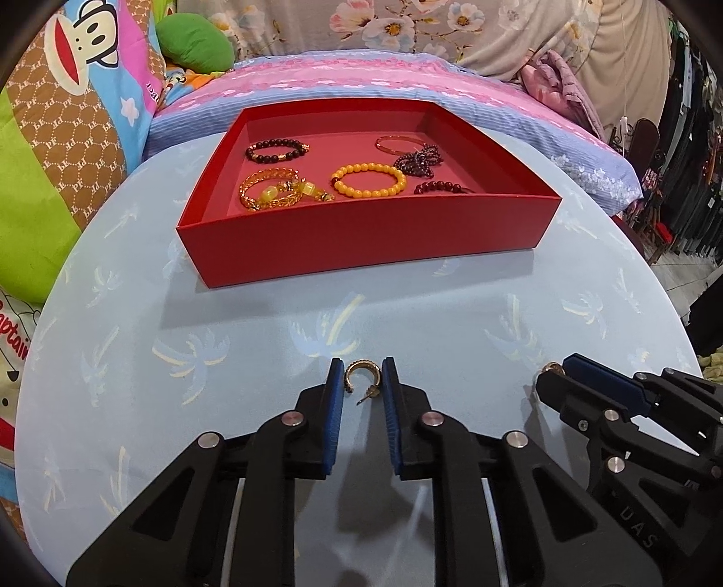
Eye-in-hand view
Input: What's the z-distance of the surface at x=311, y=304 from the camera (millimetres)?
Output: 151 millimetres
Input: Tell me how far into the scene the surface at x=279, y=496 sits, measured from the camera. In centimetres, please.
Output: 4.6 centimetres
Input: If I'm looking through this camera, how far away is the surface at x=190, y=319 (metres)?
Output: 0.139 metres
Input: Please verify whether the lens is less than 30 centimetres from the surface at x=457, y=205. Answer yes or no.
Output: yes
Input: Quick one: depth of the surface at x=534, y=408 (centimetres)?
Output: 11.6 centimetres
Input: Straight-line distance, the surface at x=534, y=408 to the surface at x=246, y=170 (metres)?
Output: 0.301 metres
